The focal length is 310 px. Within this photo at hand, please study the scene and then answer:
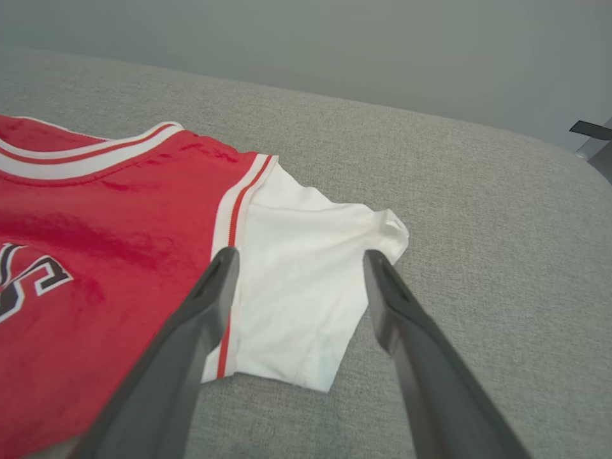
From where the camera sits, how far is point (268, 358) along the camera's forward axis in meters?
0.160

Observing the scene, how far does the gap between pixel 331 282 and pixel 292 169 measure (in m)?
0.098

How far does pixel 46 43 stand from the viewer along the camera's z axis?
21.02 inches

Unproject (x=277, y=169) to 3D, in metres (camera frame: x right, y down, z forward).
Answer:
(-0.021, -0.044, 0.226)

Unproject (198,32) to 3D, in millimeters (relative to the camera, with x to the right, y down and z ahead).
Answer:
(-164, -301, 465)

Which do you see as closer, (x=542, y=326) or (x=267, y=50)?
(x=542, y=326)

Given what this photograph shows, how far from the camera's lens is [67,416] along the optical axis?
0.129 m

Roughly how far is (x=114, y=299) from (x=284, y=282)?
9.2 cm

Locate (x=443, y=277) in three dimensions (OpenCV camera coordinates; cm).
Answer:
(8.7, 3.1, 20.5)

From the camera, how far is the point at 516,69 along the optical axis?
1.365ft

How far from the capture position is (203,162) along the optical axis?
0.220 m

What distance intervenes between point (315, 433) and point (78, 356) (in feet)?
0.388

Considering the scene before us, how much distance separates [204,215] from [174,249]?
0.028 meters

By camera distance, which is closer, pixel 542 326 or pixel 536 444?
pixel 536 444

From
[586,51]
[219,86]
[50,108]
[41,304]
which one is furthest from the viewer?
[586,51]

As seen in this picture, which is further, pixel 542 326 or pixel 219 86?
pixel 219 86

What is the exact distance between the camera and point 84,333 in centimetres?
14.7

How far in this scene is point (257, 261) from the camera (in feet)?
0.600

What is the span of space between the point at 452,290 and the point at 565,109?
42.1cm

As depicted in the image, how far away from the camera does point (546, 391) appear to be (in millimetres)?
177

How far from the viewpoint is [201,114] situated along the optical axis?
269mm

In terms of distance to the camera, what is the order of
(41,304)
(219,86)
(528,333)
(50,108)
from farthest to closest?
(219,86)
(50,108)
(528,333)
(41,304)

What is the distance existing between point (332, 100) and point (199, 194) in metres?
0.186
